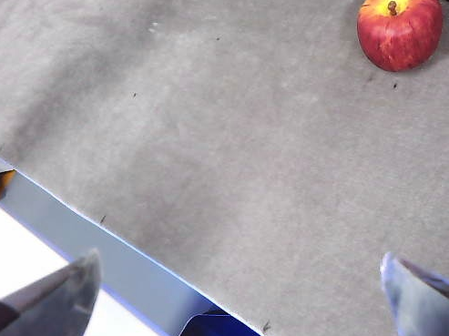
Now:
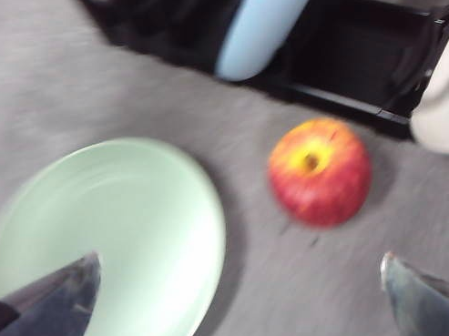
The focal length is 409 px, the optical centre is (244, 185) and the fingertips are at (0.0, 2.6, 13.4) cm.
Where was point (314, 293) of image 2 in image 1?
[394, 122]
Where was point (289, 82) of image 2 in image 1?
out of view
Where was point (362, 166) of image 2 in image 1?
[435, 5]
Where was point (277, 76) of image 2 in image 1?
out of view
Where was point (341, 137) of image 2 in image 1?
out of view
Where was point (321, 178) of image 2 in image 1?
[401, 16]
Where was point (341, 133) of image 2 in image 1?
out of view
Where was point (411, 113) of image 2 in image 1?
out of view
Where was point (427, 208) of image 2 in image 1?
out of view
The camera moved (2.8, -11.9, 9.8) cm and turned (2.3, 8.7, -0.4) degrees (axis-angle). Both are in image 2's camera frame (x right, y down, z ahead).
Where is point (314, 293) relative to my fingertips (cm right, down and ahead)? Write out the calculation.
In image 1: (394, 122)
Lens distortion: small
With the camera's turn undone = (394, 122) rotated by (-2.3, -8.7, 0.4) degrees = (327, 142)
Parallax in y = 142 - 293 = -151 px
Pixels from centre = 142 - 185 = -43 px
Depth = (focal length × move down - pixels from centre × move ahead) / parallax = (409 × (-11.9) - (-43) × 9.8) / (-151) = (-4867.1 - (-421.4)) / (-151) = -4445.7 / (-151) = 29.4 cm
Right of the camera = (x - centre x) × depth / focal length = (314 - 244) × 29.4 / 409 = 5.0 cm
Down from the camera = (y - centre y) × depth / focal length = (293 - 185) × 29.4 / 409 = 7.8 cm
From the fingertips = (right, down, depth) - fingertips = (5.0, 7.8, 29.4) - (0.0, 2.6, 13.4) = (5.0, 5.2, 16.0) cm
Between the fingers? no
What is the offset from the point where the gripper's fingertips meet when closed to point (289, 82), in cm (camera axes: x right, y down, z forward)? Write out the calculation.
In image 1: out of view, so can't triangulate
Depth ≈ 34.7 cm
Right of the camera = (x - centre x) × depth / focal length = (289 - 244) × 34.7 / 409 = 3.8 cm
Down from the camera = (y - centre y) × depth / focal length = (82 - 185) × 34.7 / 409 = -8.7 cm
From the fingertips = (right, down, depth) - fingertips = (3.8, -8.7, 34.7) - (0.0, 2.6, 13.4) = (3.8, -11.3, 21.3) cm
Between the fingers? no
